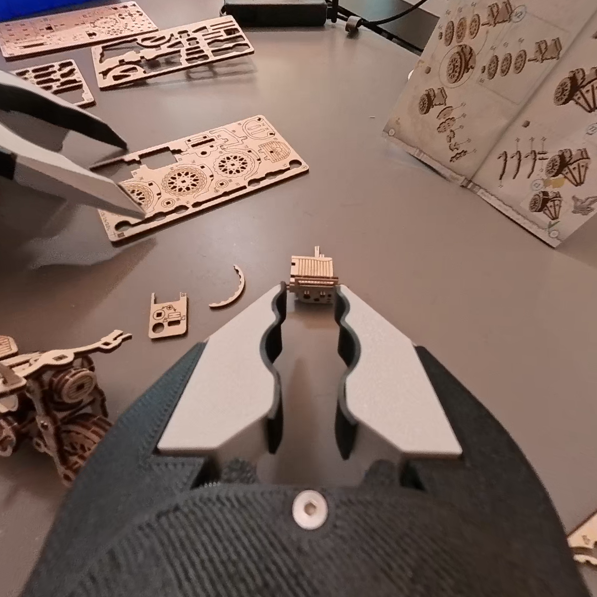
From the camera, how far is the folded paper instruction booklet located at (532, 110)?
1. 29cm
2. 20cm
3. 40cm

2. 20cm

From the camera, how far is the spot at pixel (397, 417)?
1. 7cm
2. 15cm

1. 7cm

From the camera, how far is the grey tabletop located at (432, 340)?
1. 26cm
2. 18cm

2. 18cm

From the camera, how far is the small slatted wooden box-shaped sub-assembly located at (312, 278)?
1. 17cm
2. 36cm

1. 17cm

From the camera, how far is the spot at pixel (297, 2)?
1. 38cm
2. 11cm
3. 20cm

1. 38cm

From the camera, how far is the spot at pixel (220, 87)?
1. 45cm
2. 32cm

2. 32cm

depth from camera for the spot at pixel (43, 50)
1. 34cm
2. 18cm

1. 34cm

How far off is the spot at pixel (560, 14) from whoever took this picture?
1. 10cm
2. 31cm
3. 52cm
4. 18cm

4. 18cm

